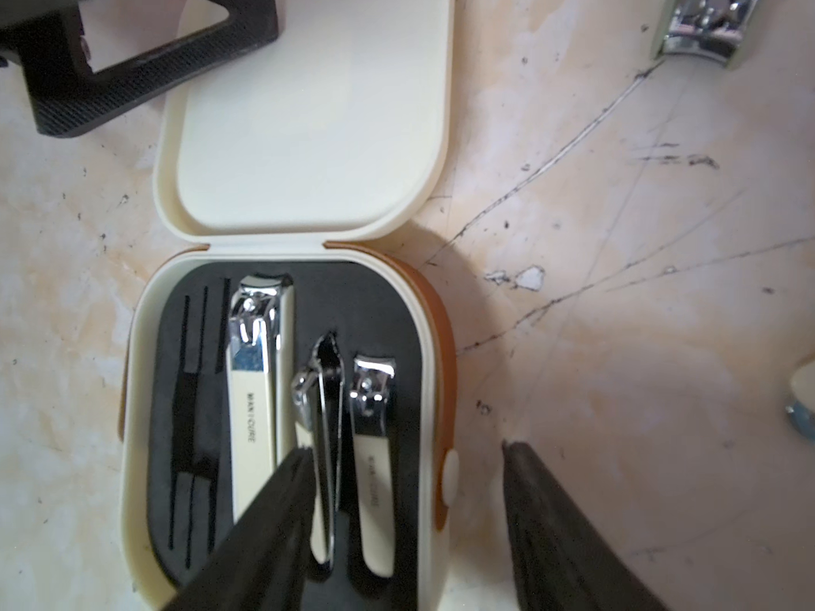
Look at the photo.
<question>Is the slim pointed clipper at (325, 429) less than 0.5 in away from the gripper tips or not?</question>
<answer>no</answer>
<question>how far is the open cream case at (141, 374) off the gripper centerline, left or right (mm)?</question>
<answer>86 mm to the left, more or less.</answer>
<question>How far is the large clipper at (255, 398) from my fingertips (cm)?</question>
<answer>Approximately 4.6 cm.</answer>
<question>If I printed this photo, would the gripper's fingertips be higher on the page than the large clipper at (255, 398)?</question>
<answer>No.</answer>
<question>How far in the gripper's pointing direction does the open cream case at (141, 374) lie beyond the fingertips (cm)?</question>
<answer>Looks like 3.6 cm.</answer>
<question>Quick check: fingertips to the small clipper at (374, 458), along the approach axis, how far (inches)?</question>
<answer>0.2 in in the pointing direction.</answer>
